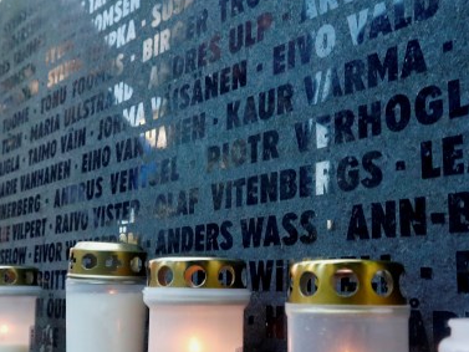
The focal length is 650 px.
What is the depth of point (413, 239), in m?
0.495
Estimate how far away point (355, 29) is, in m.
0.544
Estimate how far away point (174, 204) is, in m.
0.678
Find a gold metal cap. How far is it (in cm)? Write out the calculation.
Pixel: (346, 282)
Edges: (290, 282), (398, 284)
Span in the image = sqrt((398 - 290)^2 + (284 - 282)^2) = 108 px
Physical span: about 7.0 cm
Distance from the camera = focal length * physical span / span in the image = 650 * 7.0 / 108 = 42.1 cm
